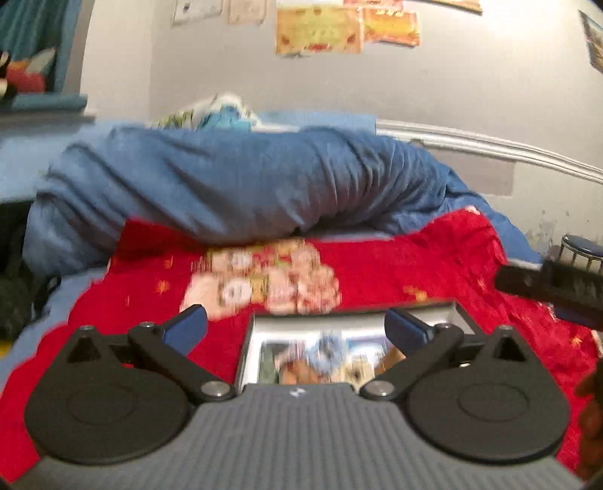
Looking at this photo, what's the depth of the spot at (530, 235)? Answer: 110.5 cm
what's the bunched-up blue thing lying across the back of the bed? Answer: a duvet or comforter
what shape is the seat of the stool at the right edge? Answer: round
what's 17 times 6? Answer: 102
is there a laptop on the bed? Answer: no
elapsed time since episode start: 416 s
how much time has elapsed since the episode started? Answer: 416 s have elapsed since the episode started.
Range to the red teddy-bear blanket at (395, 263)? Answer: 60.6 cm
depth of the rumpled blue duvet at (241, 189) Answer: 60.7 cm
